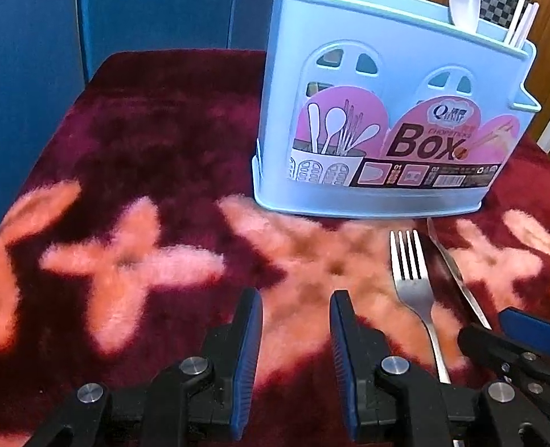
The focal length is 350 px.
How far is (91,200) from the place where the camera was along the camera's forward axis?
21.2 centimetres

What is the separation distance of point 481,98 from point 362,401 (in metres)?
0.18

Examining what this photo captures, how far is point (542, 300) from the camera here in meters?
0.19

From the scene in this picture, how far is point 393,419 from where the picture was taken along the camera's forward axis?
0.06 m

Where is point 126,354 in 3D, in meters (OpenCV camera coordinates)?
(-0.071, 0.062, 0.147)

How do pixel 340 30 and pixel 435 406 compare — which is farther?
pixel 340 30

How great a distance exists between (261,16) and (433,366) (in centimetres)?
109.4

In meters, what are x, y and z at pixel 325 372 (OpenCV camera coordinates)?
(0.023, 0.071, 0.156)

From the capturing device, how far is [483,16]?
108.3 cm

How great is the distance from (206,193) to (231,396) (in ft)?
0.57

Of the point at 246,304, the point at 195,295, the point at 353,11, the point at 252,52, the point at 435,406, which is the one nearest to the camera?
the point at 435,406

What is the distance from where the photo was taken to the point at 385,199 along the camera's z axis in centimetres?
23.0

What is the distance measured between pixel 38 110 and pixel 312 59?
52.2cm

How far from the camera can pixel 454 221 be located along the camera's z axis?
0.812 ft

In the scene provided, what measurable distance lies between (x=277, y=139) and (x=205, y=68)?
22.5cm

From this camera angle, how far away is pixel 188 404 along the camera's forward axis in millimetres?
69

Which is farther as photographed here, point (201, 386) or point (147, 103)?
point (147, 103)

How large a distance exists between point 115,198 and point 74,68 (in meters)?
0.44

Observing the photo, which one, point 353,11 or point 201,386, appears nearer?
point 201,386

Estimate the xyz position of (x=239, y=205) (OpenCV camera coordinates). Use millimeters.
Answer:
(-23, -12, 229)

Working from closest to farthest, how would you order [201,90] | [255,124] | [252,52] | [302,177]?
[302,177] → [255,124] → [201,90] → [252,52]

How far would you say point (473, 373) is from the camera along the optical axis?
0.516 ft

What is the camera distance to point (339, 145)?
7.57 inches
